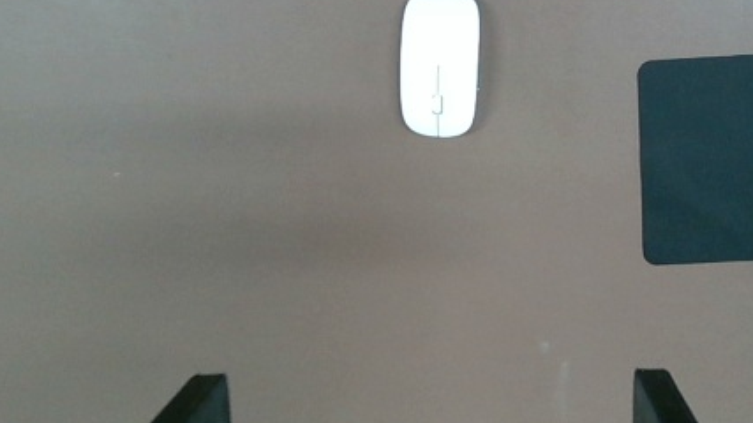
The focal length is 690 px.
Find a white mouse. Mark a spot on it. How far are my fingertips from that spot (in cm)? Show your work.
Where the fingertips would meet: pixel (435, 384), depth ≈ 16.4 cm
White mouse: pixel (439, 73), depth ≈ 51.9 cm
Forward = object depth − fingertip depth = 51.9 − 16.4 = 35.5 cm
Right of the fingertips ≈ -1.9 cm
Down from the fingertips ≈ -10.2 cm
Straight-line distance = √(forward² + right² + down²) = √(35.5² + (-1.9)² + (-10.2)²) = 37.0 cm
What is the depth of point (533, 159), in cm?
53.8
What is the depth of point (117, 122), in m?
0.551
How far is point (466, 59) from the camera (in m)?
0.517
